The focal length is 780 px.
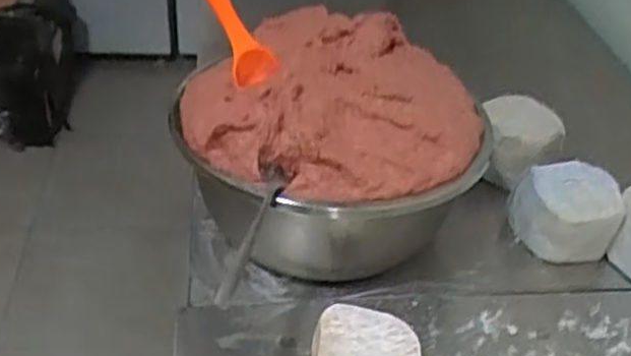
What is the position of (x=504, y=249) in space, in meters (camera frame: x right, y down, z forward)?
(0.187, 0.071, 0.761)

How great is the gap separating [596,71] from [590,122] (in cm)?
10.3

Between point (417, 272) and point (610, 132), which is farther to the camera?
point (610, 132)

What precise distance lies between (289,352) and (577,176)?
31.2 cm

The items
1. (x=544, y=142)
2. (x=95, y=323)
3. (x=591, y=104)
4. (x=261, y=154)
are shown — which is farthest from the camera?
(x=95, y=323)

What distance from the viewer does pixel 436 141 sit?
614mm

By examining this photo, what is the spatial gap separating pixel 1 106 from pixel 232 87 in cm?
166.6

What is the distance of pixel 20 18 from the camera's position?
6.413ft

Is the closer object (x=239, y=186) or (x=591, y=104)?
(x=239, y=186)

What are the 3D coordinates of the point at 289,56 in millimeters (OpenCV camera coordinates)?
(-22, -103, 660)

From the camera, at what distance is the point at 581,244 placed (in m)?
0.707

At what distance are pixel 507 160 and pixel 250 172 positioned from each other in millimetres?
315

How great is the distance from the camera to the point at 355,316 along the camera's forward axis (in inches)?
24.57

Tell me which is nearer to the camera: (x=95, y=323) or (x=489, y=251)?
(x=489, y=251)

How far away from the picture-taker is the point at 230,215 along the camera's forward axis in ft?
2.198

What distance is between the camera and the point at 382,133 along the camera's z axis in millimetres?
613

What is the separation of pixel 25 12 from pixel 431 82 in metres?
1.536

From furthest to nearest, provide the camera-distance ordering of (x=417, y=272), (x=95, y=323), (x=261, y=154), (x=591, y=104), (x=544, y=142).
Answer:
(x=95, y=323)
(x=591, y=104)
(x=544, y=142)
(x=417, y=272)
(x=261, y=154)

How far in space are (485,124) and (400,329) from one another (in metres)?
0.191

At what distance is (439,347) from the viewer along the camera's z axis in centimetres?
64.4

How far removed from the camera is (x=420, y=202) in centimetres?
62.5

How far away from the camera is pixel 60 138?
2.067 m

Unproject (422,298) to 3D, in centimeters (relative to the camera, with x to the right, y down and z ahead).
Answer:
(9.5, 10.7, 68.5)
